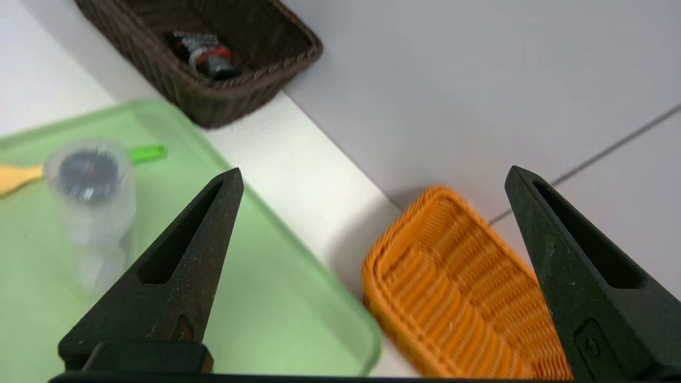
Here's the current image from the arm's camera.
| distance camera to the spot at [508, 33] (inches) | 12.6 |
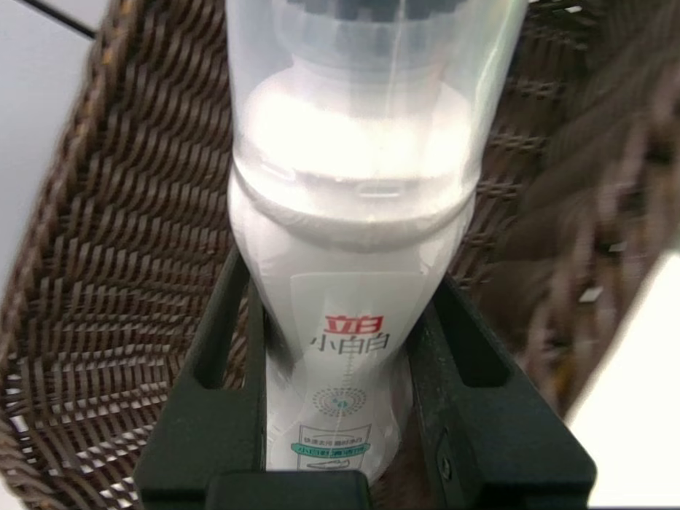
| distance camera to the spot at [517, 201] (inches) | 7.8 |
